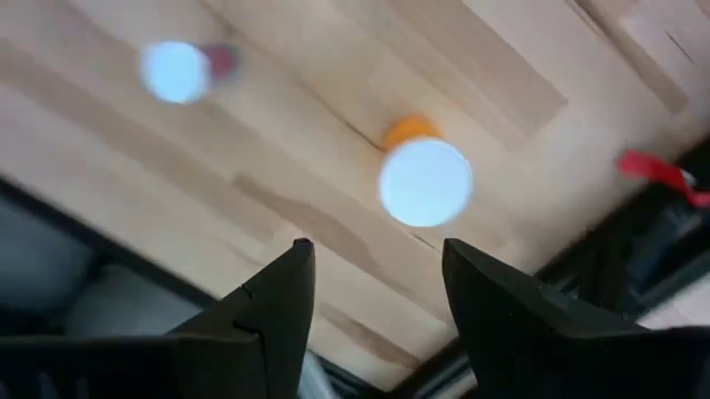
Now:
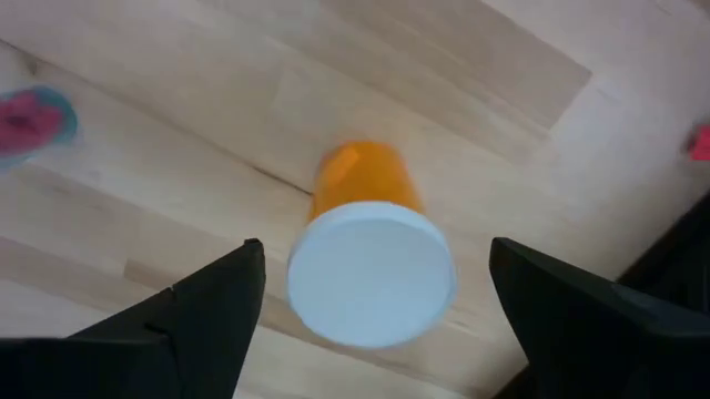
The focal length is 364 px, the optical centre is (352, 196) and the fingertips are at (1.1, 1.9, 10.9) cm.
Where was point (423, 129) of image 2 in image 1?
[456, 114]
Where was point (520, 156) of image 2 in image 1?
[514, 147]
